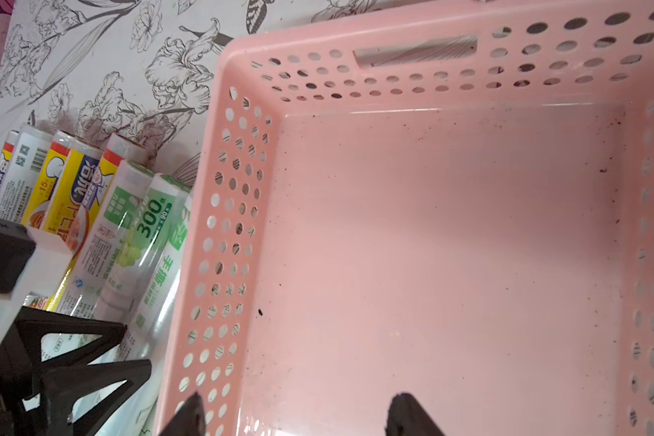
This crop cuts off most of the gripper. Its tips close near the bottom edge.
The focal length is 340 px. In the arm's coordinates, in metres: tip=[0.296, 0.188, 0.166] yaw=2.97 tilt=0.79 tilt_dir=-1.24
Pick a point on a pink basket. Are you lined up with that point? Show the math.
Pink basket: pixel (477, 218)
Where the gripper would land if lowered straight down: (396, 348)
Error right in the picture: about 0.056 m
Error up in the picture: about 0.079 m
Picture right, in the arm's axes = (cos(yaw), sin(yaw)) = (cos(2.97), sin(2.97)) = (-0.985, 0.171)
Picture up, in the arm's axes = (-sin(yaw), cos(yaw)) = (-0.171, -0.985)
Move = error right * picture right + error up * picture up = 0.056 * (-0.985, 0.171) + 0.079 * (-0.171, -0.985) = (-0.069, -0.068) m
New position = tip + move = (0.296, 0.188) + (-0.069, -0.068) = (0.227, 0.120) m
Length of the move = sqrt((-0.069)^2 + (-0.068)^2) = 0.097 m
Lined up (within 0.02 m)? 0.097 >= 0.02, so no
